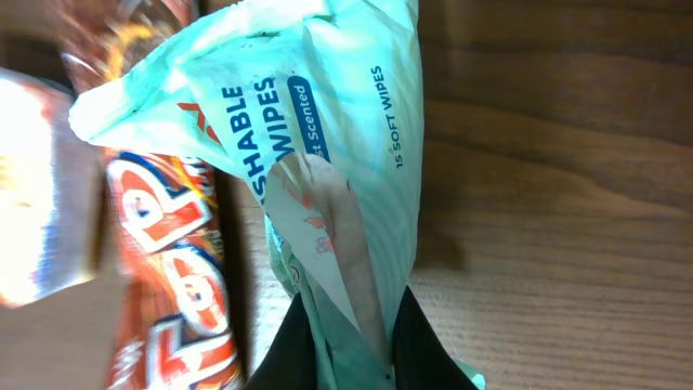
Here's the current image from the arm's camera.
Query: From this vantage point, how far off is the surface at [326, 70]?
[1] 4.8 centimetres
[2] 8.5 centimetres
[3] 2.7 centimetres
Result: [2] 8.5 centimetres
Query: What depth does the camera see the surface at [547, 68] at?
[1] 11.7 centimetres
[2] 22.3 centimetres
Result: [1] 11.7 centimetres
Query: What's the depth of the surface at [270, 268] in this frame?
[1] 13.0 centimetres
[2] 7.6 centimetres
Result: [1] 13.0 centimetres
Query: Between the surface at [666, 160] and the surface at [270, 268], how far is it?
[1] 14.1 centimetres
[2] 27.5 centimetres
Result: [1] 14.1 centimetres
Query: If you stretched a string from the surface at [272, 288] straight to the surface at [547, 68], how long would it be?
[1] 12.3 centimetres
[2] 7.4 centimetres
Result: [1] 12.3 centimetres
